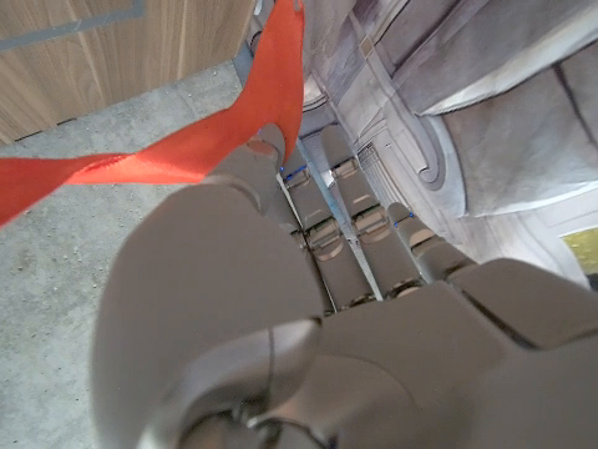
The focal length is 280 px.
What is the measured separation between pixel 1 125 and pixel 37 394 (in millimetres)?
438

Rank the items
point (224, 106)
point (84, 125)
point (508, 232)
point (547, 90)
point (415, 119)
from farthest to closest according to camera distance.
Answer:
point (224, 106) → point (84, 125) → point (415, 119) → point (508, 232) → point (547, 90)

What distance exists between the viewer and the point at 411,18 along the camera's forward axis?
392mm

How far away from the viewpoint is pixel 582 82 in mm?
273

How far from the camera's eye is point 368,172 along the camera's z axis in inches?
25.61

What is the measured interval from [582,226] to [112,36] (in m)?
0.747

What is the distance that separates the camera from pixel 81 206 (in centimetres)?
58.8

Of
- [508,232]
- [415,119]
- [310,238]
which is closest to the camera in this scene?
[310,238]

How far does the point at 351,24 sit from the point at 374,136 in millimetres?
183

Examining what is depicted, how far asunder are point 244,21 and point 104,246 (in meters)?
0.545

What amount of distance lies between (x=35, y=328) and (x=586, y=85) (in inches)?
34.43

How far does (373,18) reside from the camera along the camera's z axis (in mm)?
438

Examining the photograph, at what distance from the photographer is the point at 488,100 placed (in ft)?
1.186

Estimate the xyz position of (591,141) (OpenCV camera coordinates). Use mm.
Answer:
(317, -83, 288)

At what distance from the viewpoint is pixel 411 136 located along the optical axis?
490 mm

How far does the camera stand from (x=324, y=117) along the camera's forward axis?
681mm

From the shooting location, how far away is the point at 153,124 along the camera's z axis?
66.6 cm

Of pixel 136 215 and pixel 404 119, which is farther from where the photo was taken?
pixel 136 215

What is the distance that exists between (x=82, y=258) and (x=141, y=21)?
16.52 inches

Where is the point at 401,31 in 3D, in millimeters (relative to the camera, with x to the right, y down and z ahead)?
(153, -262, 411)

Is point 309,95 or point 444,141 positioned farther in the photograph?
point 309,95

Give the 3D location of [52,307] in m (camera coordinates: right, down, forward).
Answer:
(-0.465, 0.145, 0.547)

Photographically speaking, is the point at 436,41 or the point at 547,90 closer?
the point at 547,90
